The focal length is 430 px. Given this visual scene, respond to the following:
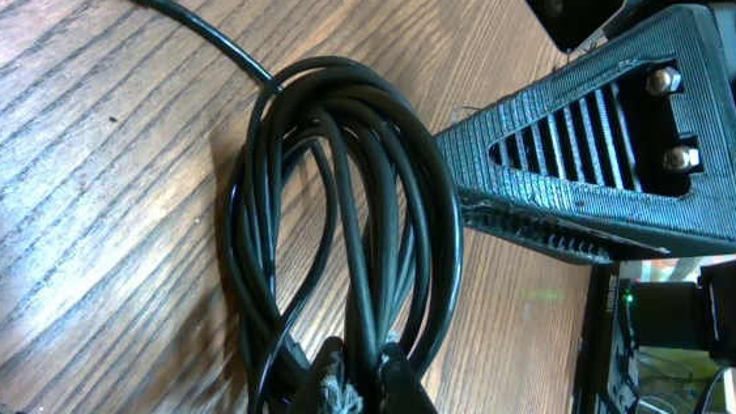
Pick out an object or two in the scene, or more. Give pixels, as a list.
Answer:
- coiled cables [341,197]

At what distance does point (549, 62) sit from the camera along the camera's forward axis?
44.7 centimetres

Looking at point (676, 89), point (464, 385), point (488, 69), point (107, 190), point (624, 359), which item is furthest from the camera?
point (624, 359)

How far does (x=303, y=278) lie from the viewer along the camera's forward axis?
18.5 cm

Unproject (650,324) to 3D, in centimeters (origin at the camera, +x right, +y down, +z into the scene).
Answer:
(25.9, 10.8, 38.3)

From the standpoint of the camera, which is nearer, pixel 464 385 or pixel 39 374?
pixel 39 374

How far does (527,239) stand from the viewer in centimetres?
14.7

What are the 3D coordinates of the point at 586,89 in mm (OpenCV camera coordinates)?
(58, -32, 113)

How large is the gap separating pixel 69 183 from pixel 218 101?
0.061m

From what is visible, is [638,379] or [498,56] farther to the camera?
[638,379]

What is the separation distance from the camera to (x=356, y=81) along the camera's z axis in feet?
0.387

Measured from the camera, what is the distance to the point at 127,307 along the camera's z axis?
13.4cm

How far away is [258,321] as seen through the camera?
155 mm

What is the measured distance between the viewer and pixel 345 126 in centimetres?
10.7

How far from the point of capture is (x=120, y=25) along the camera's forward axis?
0.145 m

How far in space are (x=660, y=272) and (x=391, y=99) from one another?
50.3 cm

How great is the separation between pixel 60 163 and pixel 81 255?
0.028 meters

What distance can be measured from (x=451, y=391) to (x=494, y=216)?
0.149 m
